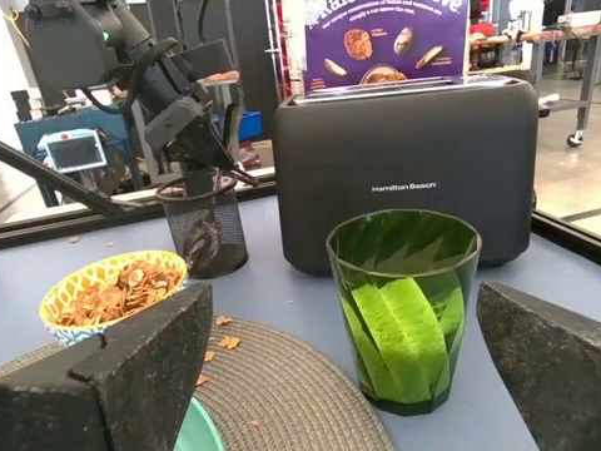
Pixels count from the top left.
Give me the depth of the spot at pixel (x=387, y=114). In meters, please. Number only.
0.335

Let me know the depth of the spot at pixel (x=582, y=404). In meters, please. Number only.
0.069

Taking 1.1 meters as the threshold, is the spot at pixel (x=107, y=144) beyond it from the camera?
yes

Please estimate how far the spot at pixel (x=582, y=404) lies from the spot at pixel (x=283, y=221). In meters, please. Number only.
0.346

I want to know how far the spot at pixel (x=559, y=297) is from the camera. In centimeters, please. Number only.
34.0

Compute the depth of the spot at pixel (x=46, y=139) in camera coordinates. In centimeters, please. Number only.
232.6

